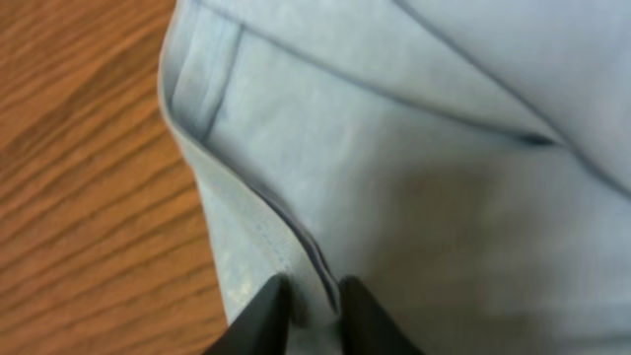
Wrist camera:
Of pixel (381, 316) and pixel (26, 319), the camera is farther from pixel (26, 319).
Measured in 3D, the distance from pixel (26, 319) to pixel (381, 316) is 15 cm.
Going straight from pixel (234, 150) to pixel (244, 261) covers 4 cm.
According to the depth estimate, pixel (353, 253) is 10 cm from the camera.
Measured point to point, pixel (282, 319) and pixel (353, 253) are 3 cm apart.
